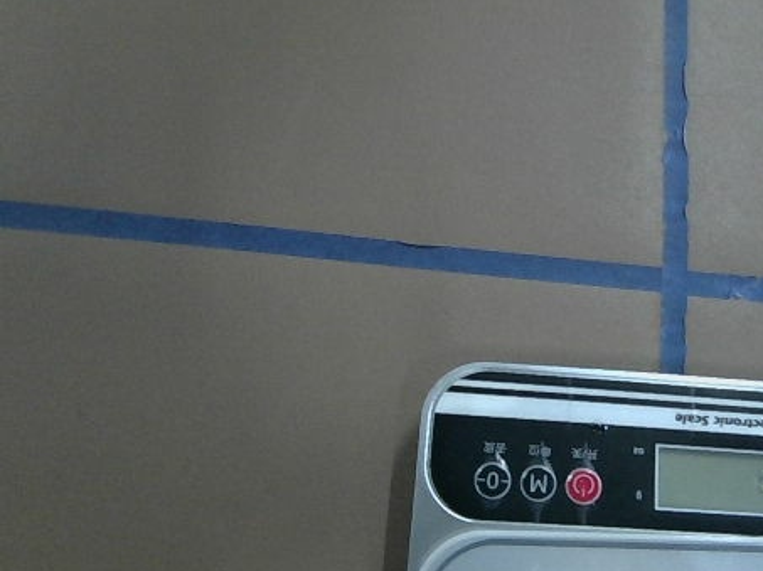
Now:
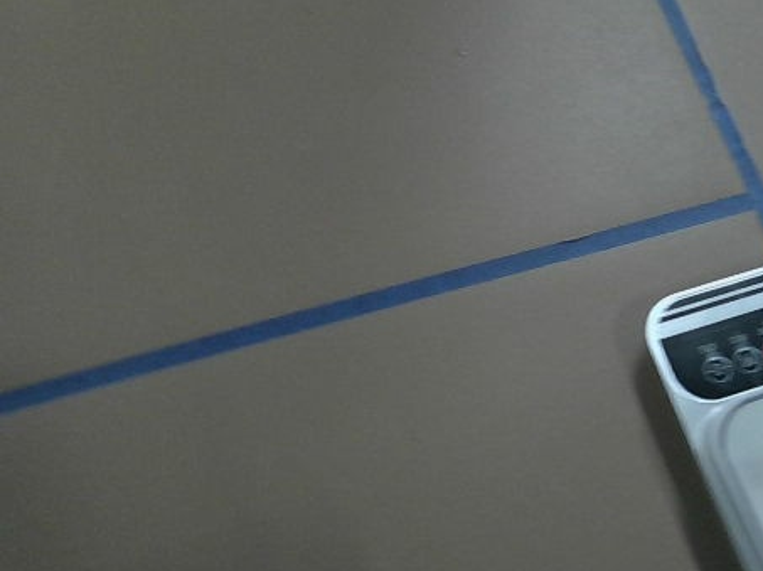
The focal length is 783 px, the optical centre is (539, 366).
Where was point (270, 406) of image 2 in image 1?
out of view
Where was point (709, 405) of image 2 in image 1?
[457, 523]
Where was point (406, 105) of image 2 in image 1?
[291, 5]
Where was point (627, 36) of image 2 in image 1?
[601, 19]
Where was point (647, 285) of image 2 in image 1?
[473, 336]
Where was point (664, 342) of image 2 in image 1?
[438, 419]
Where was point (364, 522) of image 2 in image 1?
out of view
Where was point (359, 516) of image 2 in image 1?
out of view
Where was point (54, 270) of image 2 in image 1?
out of view
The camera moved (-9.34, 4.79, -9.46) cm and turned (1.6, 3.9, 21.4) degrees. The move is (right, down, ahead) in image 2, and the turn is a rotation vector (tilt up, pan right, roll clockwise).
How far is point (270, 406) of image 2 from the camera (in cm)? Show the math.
Same point in image 1: out of view, so can't triangulate
Depth by eye ≈ 34.9 cm
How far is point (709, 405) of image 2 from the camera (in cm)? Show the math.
Same point in image 1: (457, 523)
Lens distortion: small
Corrected for the turn = (457, 523) rotated by (-1.6, -3.9, -21.4) degrees = (471, 576)
Shift in x = 471 − 709 = -238 px
Pixels from centre = 471 − 539 = -68 px
Depth = (focal length × move right − pixels from centre × move ahead) / shift = (783 × (-9.34) − (-68) × (-9.46)) / (-238) = (-7313.22 − 643.28) / (-238) = -7956.5 / (-238) = 33.4 cm
